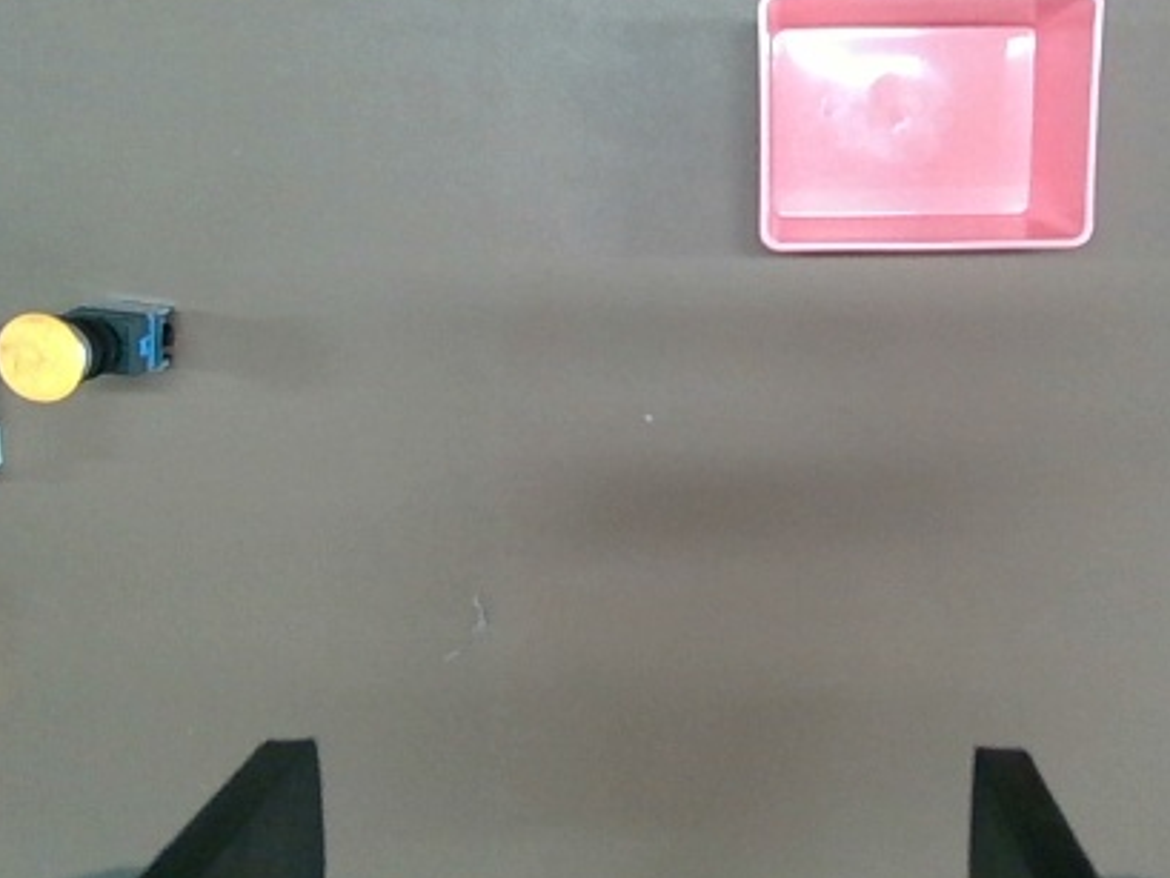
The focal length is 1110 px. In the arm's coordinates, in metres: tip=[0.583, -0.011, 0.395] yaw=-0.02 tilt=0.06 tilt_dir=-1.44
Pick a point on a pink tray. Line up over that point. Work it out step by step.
Pink tray: pixel (931, 112)
Going straight down, the gripper lands at: (694, 355)
Error right in the image ~ 0.116 m
Error up in the image ~ 0.117 m
Image right, in the arm's axes = (cos(yaw), sin(yaw)) = (cos(-0.02), sin(-0.02)) = (1.000, -0.020)
Image up, in the arm's axes = (-sin(yaw), cos(yaw)) = (0.020, 1.000)
Move = error right * image right + error up * image up = 0.116 * (1.000, -0.020) + 0.117 * (0.020, 1.000) = (0.118, 0.115) m
New position = tip + move = (0.583, -0.011) + (0.118, 0.115) = (0.701, 0.104) m
Length of the move = sqrt(0.118**2 + 0.115**2) = 0.165 m
Lined up to begin with (within 0.02 m)? 0.165 >= 0.02, so no
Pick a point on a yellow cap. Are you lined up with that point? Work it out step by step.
Yellow cap: pixel (41, 353)
Going straight down, the gripper lands at: (694, 355)
Error right in the image ~ -0.277 m
Error up in the image ~ 0.017 m
Image right, in the arm's axes = (cos(yaw), sin(yaw)) = (cos(-0.02), sin(-0.02)) = (1.000, -0.020)
Image up, in the arm's axes = (-sin(yaw), cos(yaw)) = (0.020, 1.000)
Move = error right * image right + error up * image up = -0.277 * (1.000, -0.020) + 0.017 * (0.020, 1.000) = (-0.277, 0.023) m
New position = tip + move = (0.583, -0.011) + (-0.277, 0.023) = (0.306, 0.012) m
Length of the move = sqrt((-0.277)**2 + 0.023**2) = 0.278 m
Lined up (within 0.02 m)? 0.278 >= 0.02, so no
